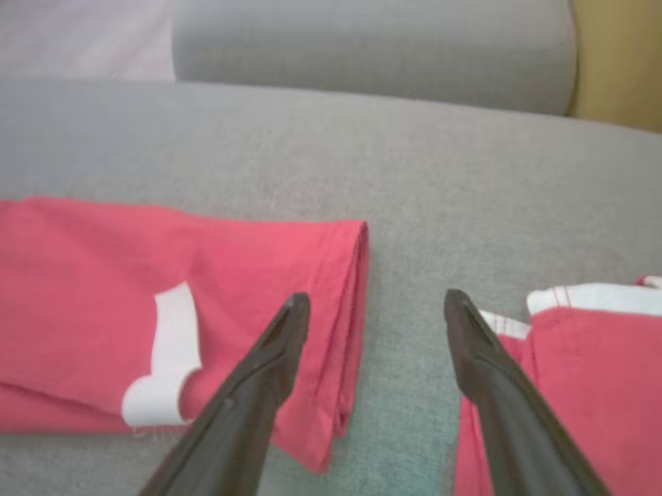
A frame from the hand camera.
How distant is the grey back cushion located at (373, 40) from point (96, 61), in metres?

I'd say 1.128 m.

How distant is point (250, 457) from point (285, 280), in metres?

I'd say 0.095 m.

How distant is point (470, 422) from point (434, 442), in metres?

I'd say 0.018 m.

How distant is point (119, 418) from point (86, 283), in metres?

I'd say 0.072 m.

